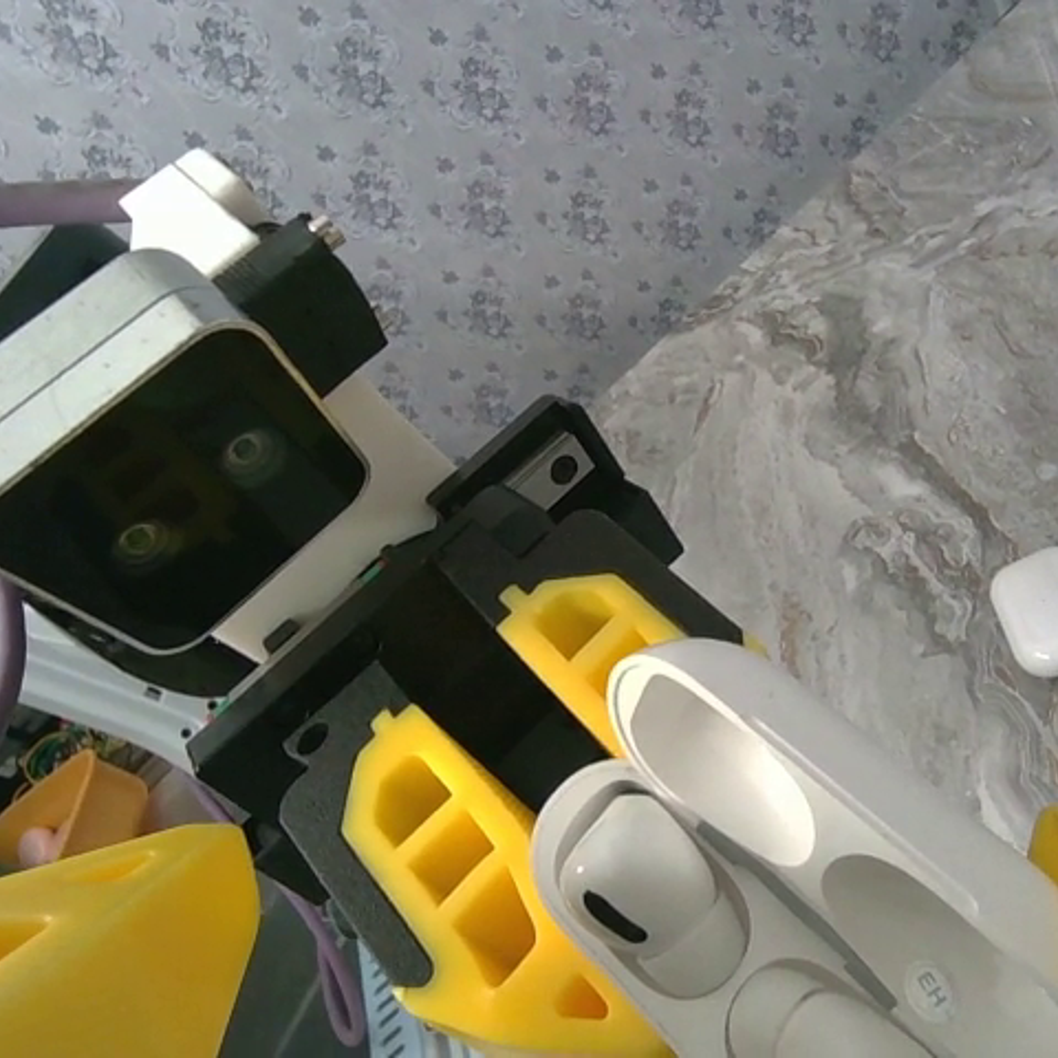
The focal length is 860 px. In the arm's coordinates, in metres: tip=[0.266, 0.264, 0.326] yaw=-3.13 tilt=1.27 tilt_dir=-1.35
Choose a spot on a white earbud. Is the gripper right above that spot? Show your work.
White earbud: pixel (638, 882)
Spot straight below the gripper: (639, 855)
Offset right in the image ≈ 0.003 m
Offset up in the image ≈ -0.005 m
Image right, in the arm's axes = (cos(yaw), sin(yaw)) = (cos(-3.13), sin(-3.13)) = (-1.000, -0.012)
Image up, in the arm's axes = (-sin(yaw), cos(yaw)) = (0.012, -1.000)
Move = offset right × image right + offset up × image up = 0.003 × (-1.000, -0.012) + (-0.005) × (0.012, -1.000) = (-0.003, 0.005) m
New position = tip + move = (0.266, 0.264) + (-0.003, 0.005) = (0.263, 0.269) m
Distance to move = √((-0.003)² + 0.005²) = 0.006 m
Lined up (within 0.02 m)? 0.006 < 0.02, so yes
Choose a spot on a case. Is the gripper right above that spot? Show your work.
Case: pixel (834, 880)
Spot straight below the gripper: (639, 855)
Offset right in the image ≈ 0.022 m
Offset up in the image ≈ -0.008 m
Image right, in the arm's axes = (cos(yaw), sin(yaw)) = (cos(-3.13), sin(-3.13)) = (-1.000, -0.012)
Image up, in the arm's axes = (-sin(yaw), cos(yaw)) = (0.012, -1.000)
Move = offset right × image right + offset up × image up = 0.022 × (-1.000, -0.012) + (-0.008) × (0.012, -1.000) = (-0.022, 0.008) m
New position = tip + move = (0.266, 0.264) + (-0.022, 0.008) = (0.244, 0.272) m
Distance to move = √((-0.022)² + 0.008²) = 0.023 m
Lined up (within 0.02 m)? 0.023 ≥ 0.02, so no
